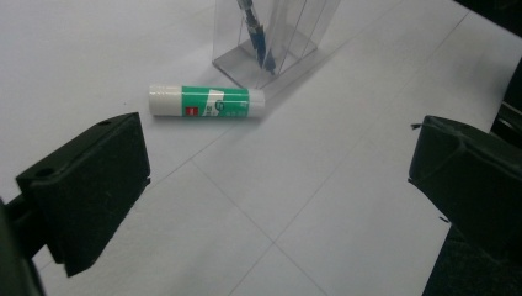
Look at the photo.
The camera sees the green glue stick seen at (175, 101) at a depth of 21.6 centimeters.
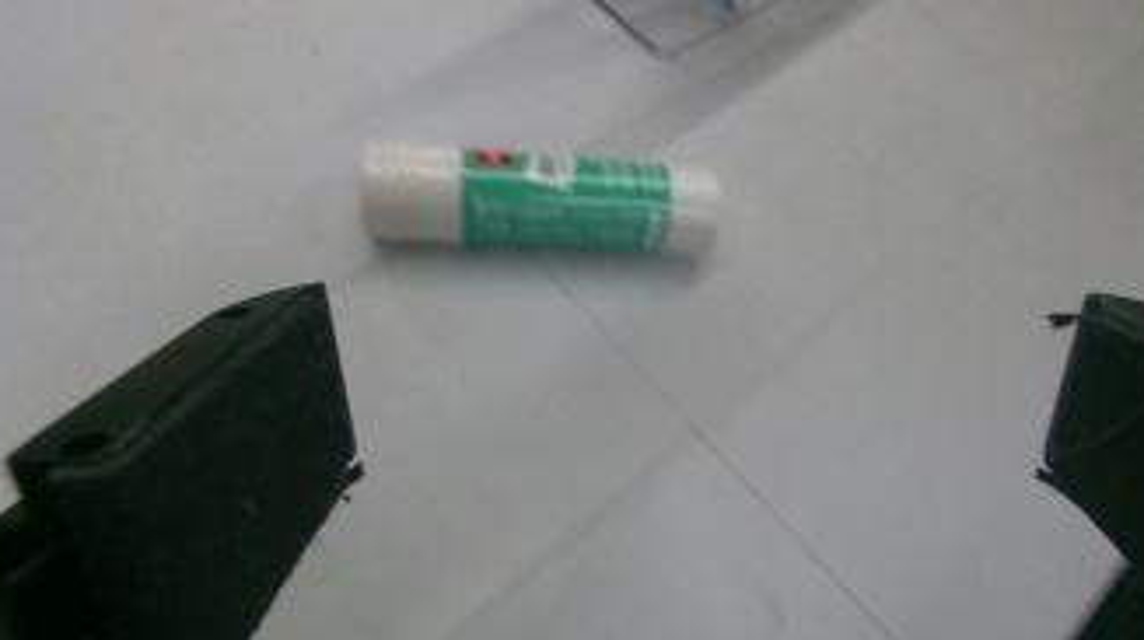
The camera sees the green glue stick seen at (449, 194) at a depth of 19.9 centimeters.
